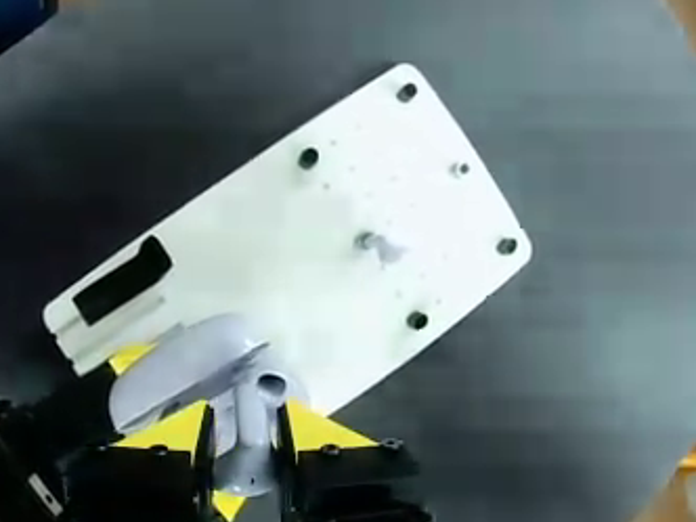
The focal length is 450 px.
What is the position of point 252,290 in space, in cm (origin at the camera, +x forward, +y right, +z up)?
(26.1, -5.7, -1.8)

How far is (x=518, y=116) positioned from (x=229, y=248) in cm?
22.8

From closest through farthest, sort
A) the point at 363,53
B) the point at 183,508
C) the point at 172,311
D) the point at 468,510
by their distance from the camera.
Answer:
the point at 183,508 → the point at 172,311 → the point at 363,53 → the point at 468,510

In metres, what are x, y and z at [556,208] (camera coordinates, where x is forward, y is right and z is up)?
(0.308, 0.159, 0.037)

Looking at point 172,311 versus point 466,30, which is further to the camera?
point 466,30

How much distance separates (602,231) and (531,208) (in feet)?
0.25

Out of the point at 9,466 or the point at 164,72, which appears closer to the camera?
the point at 9,466

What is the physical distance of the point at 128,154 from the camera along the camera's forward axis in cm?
25.3

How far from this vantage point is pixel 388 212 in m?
0.28

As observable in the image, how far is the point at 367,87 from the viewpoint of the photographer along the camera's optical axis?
0.27m

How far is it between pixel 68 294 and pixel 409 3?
314mm

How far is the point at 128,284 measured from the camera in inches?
8.85

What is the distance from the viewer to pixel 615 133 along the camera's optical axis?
1.060ft

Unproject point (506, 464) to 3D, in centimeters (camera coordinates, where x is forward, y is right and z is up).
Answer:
(30.5, 12.9, -15.5)

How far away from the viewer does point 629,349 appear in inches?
12.91

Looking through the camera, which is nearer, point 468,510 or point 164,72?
point 164,72

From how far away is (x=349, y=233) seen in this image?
27.2 centimetres

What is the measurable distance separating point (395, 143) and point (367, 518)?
238mm

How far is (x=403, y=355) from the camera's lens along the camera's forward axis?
28.0cm

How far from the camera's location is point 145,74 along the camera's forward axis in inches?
10.00

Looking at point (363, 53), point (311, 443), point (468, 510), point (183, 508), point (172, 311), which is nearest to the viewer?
point (183, 508)

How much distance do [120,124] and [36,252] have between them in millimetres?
104

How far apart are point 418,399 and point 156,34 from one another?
0.31 m
